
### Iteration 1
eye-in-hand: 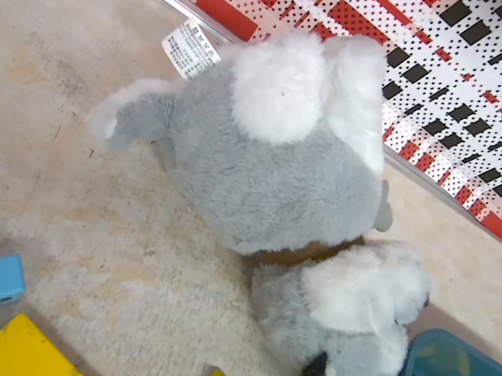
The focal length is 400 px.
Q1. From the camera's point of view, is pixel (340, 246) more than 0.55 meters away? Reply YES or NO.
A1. NO


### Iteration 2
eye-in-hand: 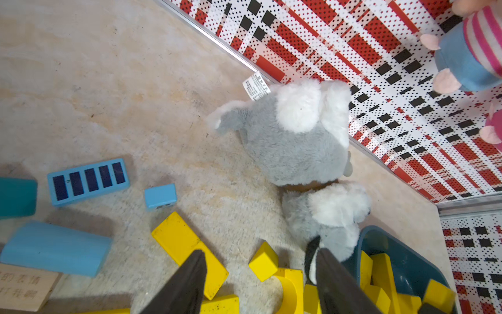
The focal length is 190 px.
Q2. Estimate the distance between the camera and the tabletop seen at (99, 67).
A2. The camera is 0.248 meters from the tabletop seen at (99, 67).

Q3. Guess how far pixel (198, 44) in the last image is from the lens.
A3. The camera is 0.337 meters from pixel (198, 44) in the last image.


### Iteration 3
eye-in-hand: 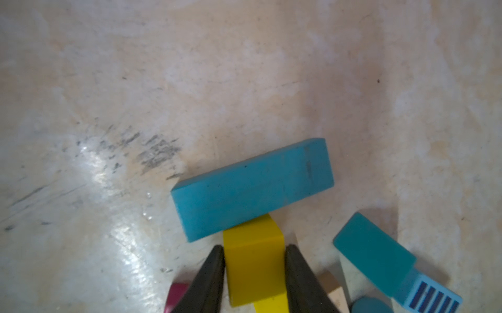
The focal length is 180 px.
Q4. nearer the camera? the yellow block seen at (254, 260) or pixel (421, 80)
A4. The closer one is the yellow block seen at (254, 260).

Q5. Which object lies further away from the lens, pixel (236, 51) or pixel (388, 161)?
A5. Pixel (388, 161) is the more distant one.


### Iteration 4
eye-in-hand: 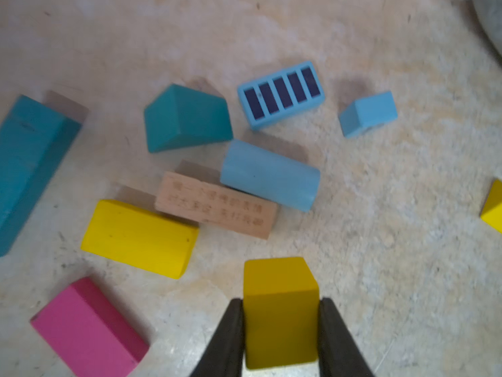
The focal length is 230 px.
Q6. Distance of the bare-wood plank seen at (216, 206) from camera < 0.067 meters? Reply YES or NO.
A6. NO

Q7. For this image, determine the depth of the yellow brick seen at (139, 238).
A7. Approximately 0.148 meters.

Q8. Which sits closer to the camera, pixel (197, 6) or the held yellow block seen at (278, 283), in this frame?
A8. The held yellow block seen at (278, 283) is closer to the camera.

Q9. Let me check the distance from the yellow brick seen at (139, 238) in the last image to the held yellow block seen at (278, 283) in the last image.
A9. Close to 0.101 meters.

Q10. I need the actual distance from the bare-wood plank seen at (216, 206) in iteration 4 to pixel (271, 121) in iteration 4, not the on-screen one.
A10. Somewhere around 0.067 meters.

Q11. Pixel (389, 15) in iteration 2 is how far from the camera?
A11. 0.290 meters from the camera.

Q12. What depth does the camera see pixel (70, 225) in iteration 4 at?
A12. It's roughly 0.163 meters from the lens.

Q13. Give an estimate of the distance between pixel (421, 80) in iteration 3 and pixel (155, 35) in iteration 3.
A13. It's about 0.182 meters.

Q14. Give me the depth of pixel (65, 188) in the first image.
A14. Its depth is about 0.256 meters.

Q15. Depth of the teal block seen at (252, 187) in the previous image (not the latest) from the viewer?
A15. It's 0.097 meters away.

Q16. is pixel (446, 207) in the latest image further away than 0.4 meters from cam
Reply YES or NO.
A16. NO

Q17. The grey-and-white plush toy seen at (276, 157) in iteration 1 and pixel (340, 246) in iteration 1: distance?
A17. 0.071 meters

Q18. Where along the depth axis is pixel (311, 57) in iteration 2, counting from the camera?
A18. That's 0.385 meters.

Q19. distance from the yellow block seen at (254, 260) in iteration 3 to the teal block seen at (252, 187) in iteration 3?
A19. About 0.033 meters, straight-line.

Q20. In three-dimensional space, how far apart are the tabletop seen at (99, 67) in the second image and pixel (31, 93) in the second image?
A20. ~0.069 meters

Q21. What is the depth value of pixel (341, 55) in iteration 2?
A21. Roughly 0.363 meters from the viewpoint.

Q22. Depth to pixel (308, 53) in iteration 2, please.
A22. 0.379 meters from the camera.

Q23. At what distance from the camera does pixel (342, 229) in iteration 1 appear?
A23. Approximately 0.255 meters.

